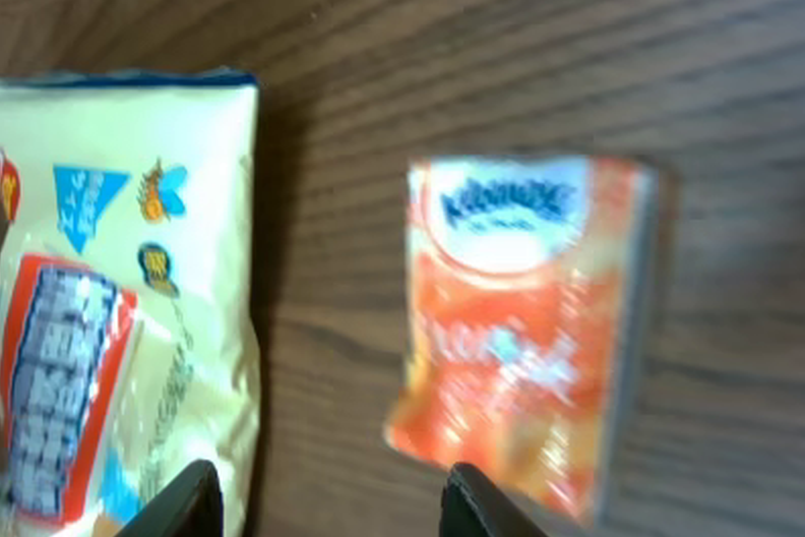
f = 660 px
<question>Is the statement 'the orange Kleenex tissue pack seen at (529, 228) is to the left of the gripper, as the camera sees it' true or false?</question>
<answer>false</answer>
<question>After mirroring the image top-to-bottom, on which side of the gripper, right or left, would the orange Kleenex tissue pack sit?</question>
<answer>right</answer>
